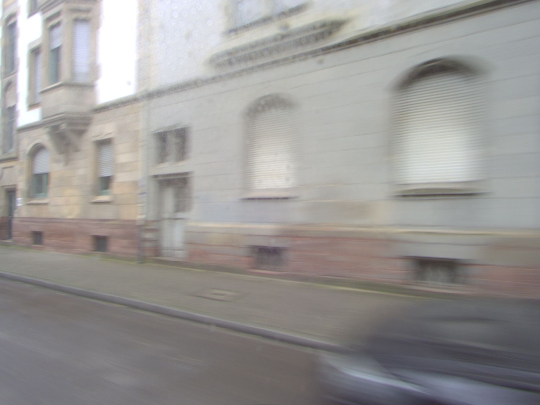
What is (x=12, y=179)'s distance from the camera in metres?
13.8

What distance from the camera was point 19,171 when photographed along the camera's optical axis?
1349 cm

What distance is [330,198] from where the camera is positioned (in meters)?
6.69

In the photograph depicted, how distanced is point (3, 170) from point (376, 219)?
15.9m

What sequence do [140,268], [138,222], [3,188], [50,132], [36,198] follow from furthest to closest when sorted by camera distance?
[3,188], [36,198], [50,132], [138,222], [140,268]

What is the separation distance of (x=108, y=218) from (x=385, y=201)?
27.5ft

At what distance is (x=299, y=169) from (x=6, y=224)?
47.0 feet

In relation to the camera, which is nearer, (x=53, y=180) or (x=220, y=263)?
(x=220, y=263)

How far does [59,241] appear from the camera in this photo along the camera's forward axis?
460 inches

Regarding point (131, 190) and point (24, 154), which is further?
point (24, 154)

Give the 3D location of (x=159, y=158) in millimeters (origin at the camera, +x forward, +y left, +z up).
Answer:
(9490, 3200, 1206)

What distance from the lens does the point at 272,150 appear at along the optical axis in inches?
302

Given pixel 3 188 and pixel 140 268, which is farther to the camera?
pixel 3 188

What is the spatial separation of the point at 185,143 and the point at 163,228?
2.44 m

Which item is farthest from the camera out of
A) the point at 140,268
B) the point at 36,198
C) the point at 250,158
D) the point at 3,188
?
the point at 3,188

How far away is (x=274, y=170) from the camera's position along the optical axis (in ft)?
24.9

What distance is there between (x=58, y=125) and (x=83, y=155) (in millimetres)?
1286

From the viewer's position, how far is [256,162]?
786cm

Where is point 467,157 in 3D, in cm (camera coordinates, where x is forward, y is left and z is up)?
(571, -334, 73)

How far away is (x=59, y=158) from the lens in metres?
11.9

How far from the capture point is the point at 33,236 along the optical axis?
41.7 ft

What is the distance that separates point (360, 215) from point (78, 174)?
976cm

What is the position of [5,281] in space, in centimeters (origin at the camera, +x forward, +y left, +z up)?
(791, 646, -185)
